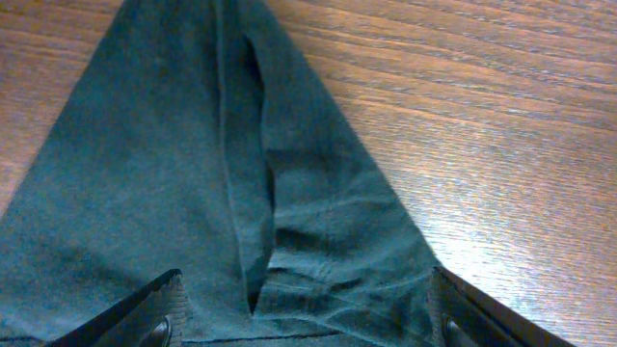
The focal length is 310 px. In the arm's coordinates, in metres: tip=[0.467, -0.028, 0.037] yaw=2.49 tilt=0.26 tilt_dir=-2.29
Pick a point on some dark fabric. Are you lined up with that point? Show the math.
Dark fabric: pixel (204, 173)
Where the gripper would land: (305, 231)
Error right in the image ~ -0.044 m
Error up in the image ~ 0.025 m
Image right, in the arm's axes = (cos(yaw), sin(yaw)) = (cos(2.49), sin(2.49)) = (-0.795, 0.606)
Image up, in the arm's axes = (-sin(yaw), cos(yaw)) = (-0.606, -0.795)
Move = error right * image right + error up * image up = -0.044 * (-0.795, 0.606) + 0.025 * (-0.606, -0.795) = (0.020, -0.047) m
Target = tip + move = (0.467, -0.028) + (0.020, -0.047) = (0.487, -0.075) m
Length of the move = sqrt(0.020**2 + (-0.047)**2) = 0.051 m
Lined up (within 0.02 m)? 0.051 >= 0.02, so no
